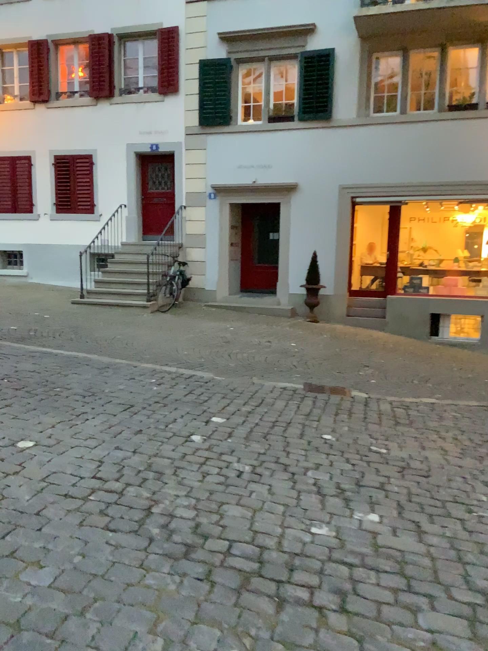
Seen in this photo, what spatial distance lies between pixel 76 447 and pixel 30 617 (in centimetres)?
170

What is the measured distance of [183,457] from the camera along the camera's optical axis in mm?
3564

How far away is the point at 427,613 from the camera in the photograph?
213cm

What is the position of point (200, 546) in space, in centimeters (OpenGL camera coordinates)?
(-19, -104, -246)

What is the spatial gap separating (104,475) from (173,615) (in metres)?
1.32

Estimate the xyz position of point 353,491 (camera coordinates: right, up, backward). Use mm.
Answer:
(676, -1056, -3299)

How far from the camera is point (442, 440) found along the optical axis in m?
4.54

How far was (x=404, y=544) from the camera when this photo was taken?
8.77ft

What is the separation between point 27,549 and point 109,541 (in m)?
0.34

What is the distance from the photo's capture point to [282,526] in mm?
2746

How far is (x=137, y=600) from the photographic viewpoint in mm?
2027

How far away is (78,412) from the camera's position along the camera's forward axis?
432 centimetres

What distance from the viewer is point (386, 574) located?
2373 millimetres

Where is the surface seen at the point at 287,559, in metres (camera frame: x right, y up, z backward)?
(0.20, -1.09, -2.43)

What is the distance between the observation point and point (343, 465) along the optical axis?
12.2 feet
